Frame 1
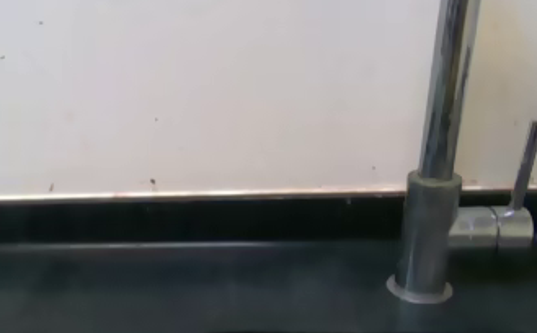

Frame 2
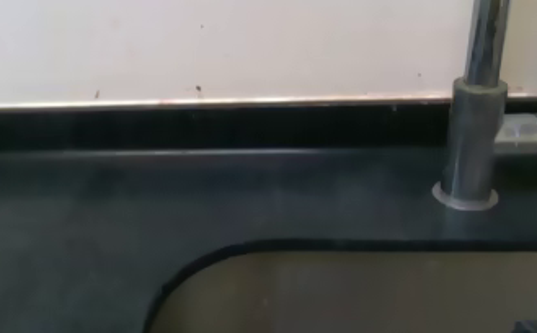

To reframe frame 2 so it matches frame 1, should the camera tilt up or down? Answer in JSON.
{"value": "up"}
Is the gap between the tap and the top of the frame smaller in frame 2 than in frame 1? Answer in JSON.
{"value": "yes"}
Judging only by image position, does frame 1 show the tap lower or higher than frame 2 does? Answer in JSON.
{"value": "lower"}
